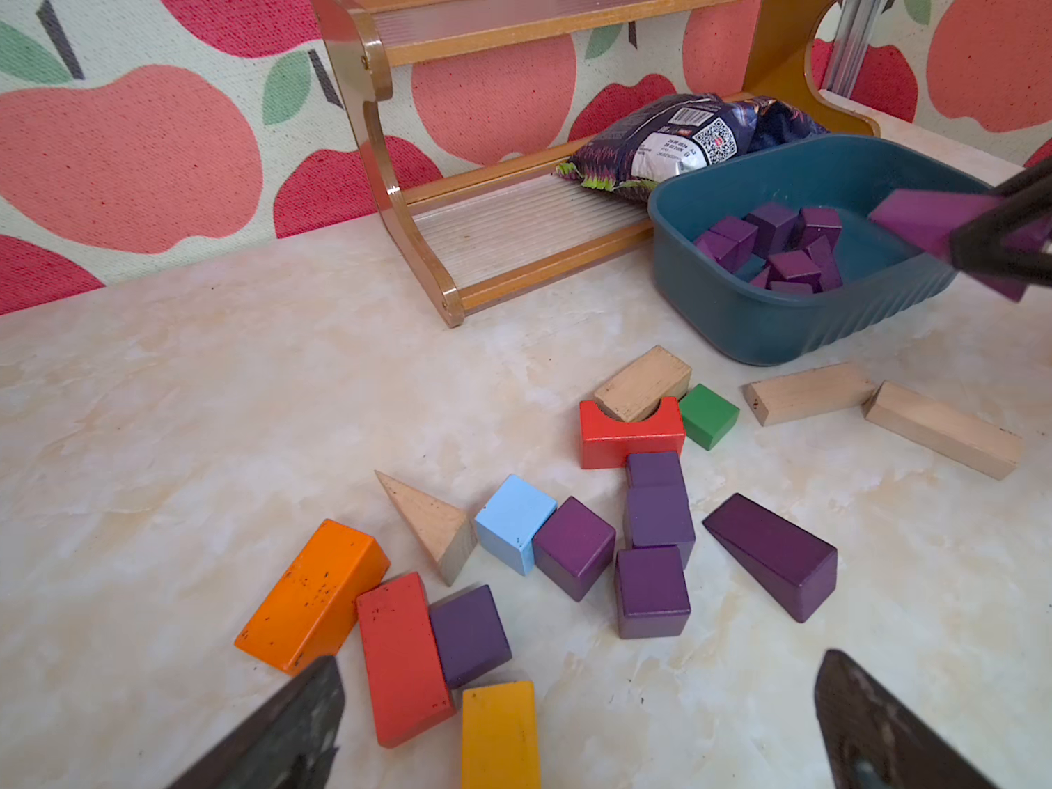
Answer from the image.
The tapered long brick is roughly 3 centimetres across.
From the viewpoint of this photo, the snack bag is 39 centimetres away.
Along the camera's viewing axis, the table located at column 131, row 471 is 28 centimetres out.
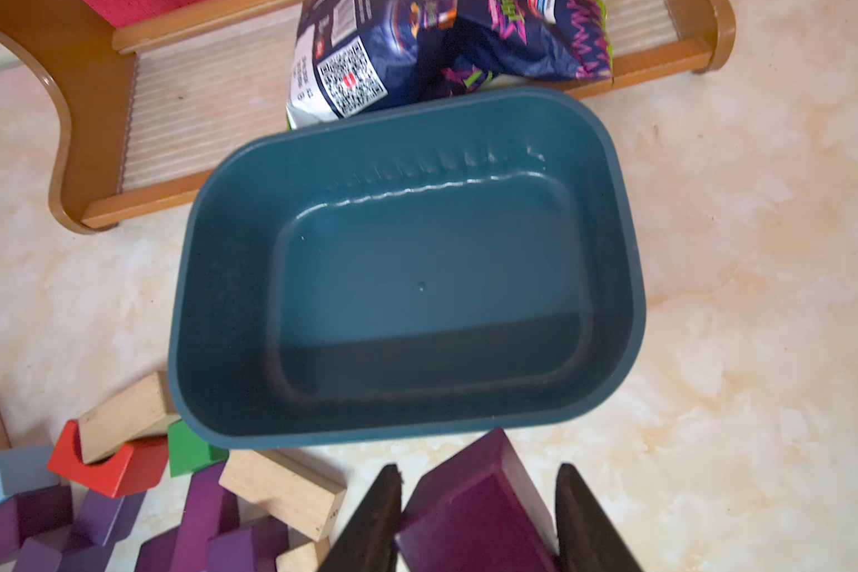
The shallow teal plastic storage bin is roughly 17 centimetres across.
From the viewpoint of this photo, the shallow teal plastic storage bin is 17 centimetres away.
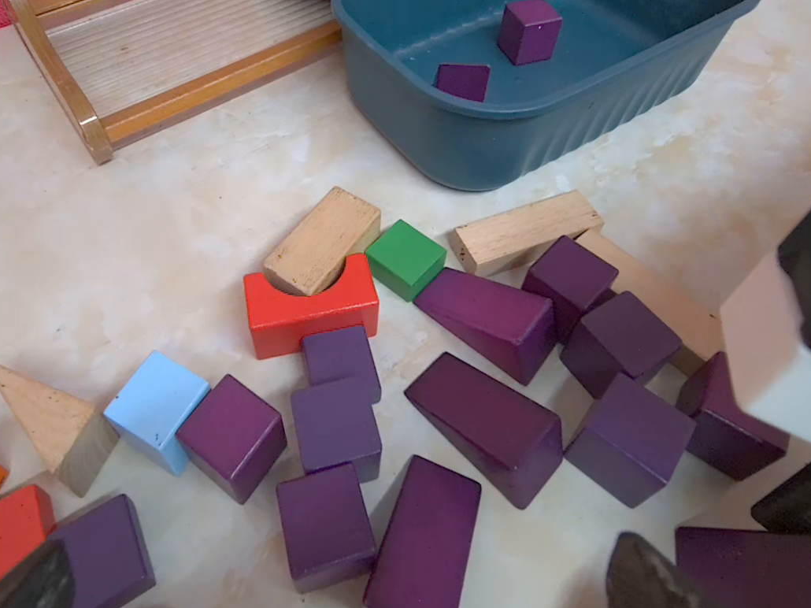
One of the purple bricks is roughly 3 centimetres across.
From the viewpoint of this photo, the red arch block located at column 312, row 308 is 23 centimetres away.
